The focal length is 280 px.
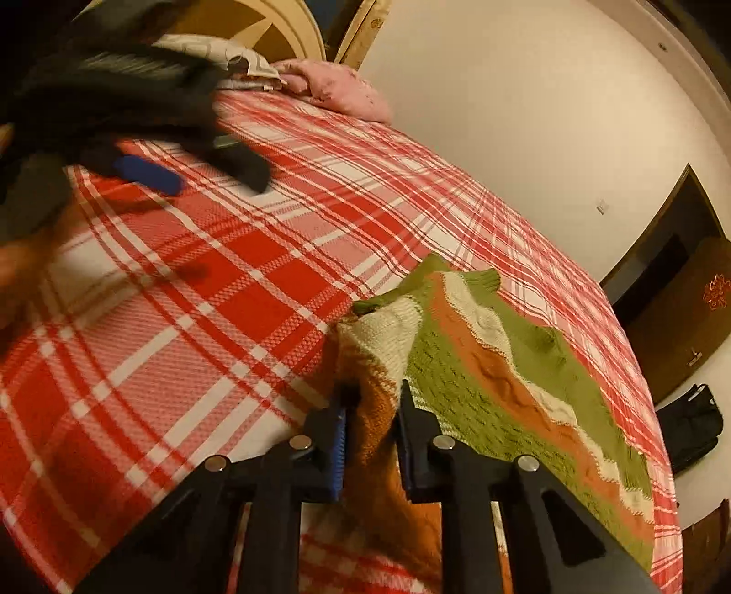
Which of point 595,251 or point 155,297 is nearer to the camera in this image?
point 155,297

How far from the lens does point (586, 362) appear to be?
0.288 m

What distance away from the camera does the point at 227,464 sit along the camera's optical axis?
64mm

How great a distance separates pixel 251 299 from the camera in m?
0.134

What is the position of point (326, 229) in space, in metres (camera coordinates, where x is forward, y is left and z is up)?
(0.214, 0.033, 0.067)

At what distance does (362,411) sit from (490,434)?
3.07 inches

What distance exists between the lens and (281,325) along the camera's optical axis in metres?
0.133

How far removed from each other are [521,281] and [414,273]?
0.750 feet

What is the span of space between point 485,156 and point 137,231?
1.993m

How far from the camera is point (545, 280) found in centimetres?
44.2

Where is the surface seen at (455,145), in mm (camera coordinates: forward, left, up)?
(1569, -584, 1130)

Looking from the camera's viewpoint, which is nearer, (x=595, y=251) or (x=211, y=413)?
(x=211, y=413)

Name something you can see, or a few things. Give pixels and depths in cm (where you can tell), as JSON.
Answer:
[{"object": "wooden headboard", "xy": [256, 27]}, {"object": "small knitted sweater", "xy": [494, 365], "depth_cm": 16.0}, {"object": "pink pillow", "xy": [338, 92], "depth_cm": 75.2}]

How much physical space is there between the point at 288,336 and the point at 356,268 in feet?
0.278

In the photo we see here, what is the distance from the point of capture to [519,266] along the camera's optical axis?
411mm

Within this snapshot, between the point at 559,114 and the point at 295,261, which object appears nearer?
the point at 295,261

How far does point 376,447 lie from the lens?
0.091 meters

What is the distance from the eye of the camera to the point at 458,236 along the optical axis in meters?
0.361
